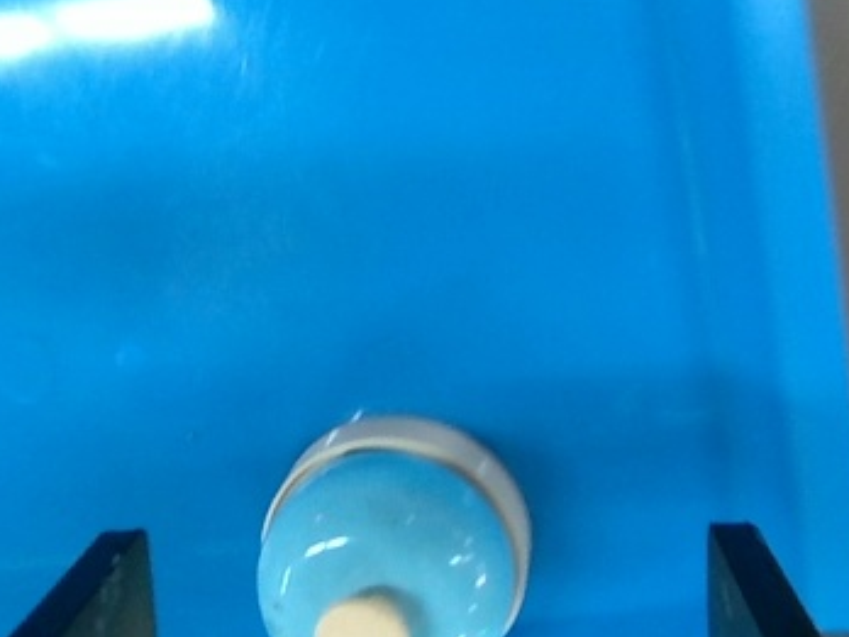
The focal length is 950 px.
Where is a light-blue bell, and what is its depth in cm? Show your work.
Location: (396, 562)
Opposite edges: (261, 530), (524, 596)
Apparent span = sqrt((524 - 261)^2 + (596 - 530)^2) = 271 px
Real span: about 6.3 cm
Distance from the camera = focal length * real span / apparent span = 950 * 6.3 / 271 = 22.1 cm
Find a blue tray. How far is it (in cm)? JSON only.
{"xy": [779, 96], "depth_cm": 18.3}
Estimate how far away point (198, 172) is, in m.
0.225
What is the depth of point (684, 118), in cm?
21.0
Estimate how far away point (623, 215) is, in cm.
21.7
